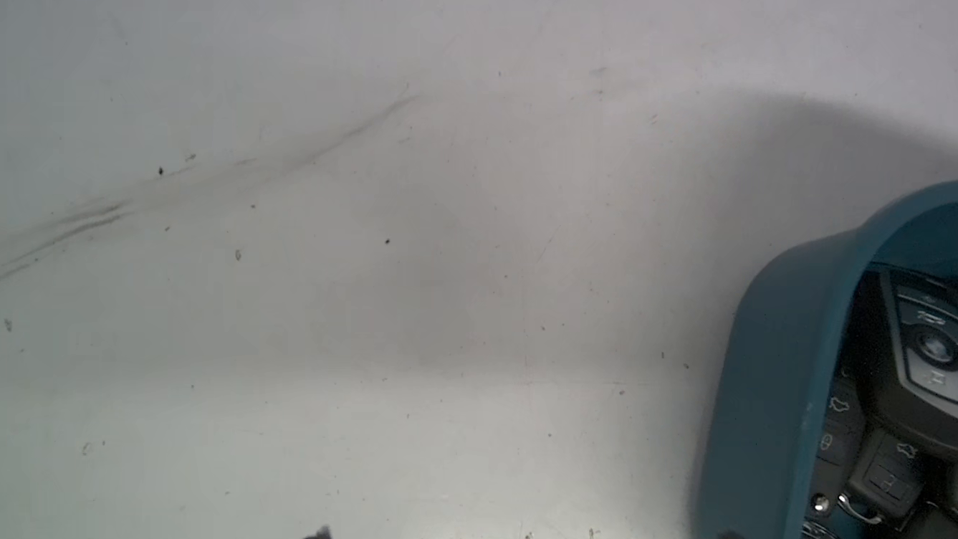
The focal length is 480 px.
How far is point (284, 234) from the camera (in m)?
0.17
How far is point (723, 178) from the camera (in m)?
0.19
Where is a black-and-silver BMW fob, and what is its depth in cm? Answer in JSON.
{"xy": [926, 395], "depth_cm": 14.9}
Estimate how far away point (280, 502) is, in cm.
16.2
